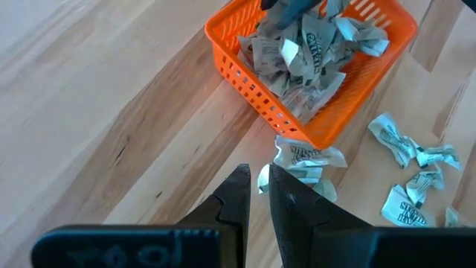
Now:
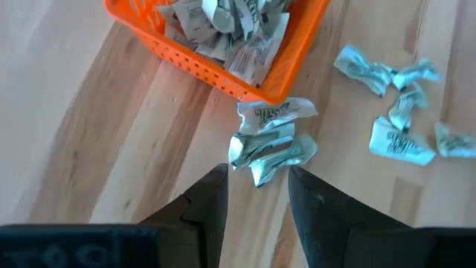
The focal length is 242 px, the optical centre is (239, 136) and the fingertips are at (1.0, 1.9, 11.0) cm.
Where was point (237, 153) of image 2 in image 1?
[266, 180]
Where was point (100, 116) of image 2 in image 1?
[160, 110]
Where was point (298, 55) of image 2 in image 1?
[349, 112]
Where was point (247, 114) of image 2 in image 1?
[283, 148]
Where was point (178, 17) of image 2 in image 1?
[252, 49]
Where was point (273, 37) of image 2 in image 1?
[327, 89]
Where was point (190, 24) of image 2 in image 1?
[260, 58]
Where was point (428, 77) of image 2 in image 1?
[450, 163]
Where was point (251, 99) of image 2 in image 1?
[294, 136]
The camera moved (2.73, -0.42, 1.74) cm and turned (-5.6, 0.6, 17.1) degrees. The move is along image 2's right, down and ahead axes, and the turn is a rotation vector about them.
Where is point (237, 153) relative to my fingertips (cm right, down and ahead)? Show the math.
In image 1: (266, 180)
Lens distortion: small
Without the rotation = (266, 180) rotated by (5.6, -0.6, -17.1) degrees = (271, 147)
Disparity in x = 271 - 237 = 34 px
Pixels from centre = 271 - 239 = 32 px
Depth = (focal length * move right - pixels from centre * move ahead) / disparity = (242 * 2.73 - 32 * 1.74) / 34 = (660.66 - 55.68) / 34 = 604.98 / 34 = 17.8 cm
Right of the camera = (x - centre x) * depth / focal length = (237 - 239) * 17.8 / 242 = -0.1 cm
Down from the camera = (y - centre y) * depth / focal length = (153 - 136) * 17.8 / 242 = 1.3 cm
From the fingertips = (right, down, depth) - fingertips = (-0.1, 1.3, 17.8) - (1.0, 1.9, 11.0) = (-1.1, -0.6, 6.8) cm
Between the fingers? no
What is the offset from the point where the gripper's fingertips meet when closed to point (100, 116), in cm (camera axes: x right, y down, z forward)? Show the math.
In image 1: (160, 110)
Lens distortion: small
Without the rotation = (160, 110) rotated by (5.6, -0.6, -17.1) degrees = (149, 111)
Disparity in x = 149 - 100 = 49 px
Pixels from centre = 149 - 239 = -90 px
Depth = (focal length * move right - pixels from centre * move ahead) / disparity = (242 * 2.73 - (-90) * 1.74) / 49 = (660.66 - (-156.6)) / 49 = 817.26 / 49 = 16.7 cm
Right of the camera = (x - centre x) * depth / focal length = (100 - 239) * 16.7 / 242 = -9.6 cm
Down from the camera = (y - centre y) * depth / focal length = (116 - 136) * 16.7 / 242 = -1.4 cm
From the fingertips = (right, down, depth) - fingertips = (-9.6, -1.4, 16.7) - (1.0, 1.9, 11.0) = (-10.6, -3.3, 5.7) cm
Between the fingers? no
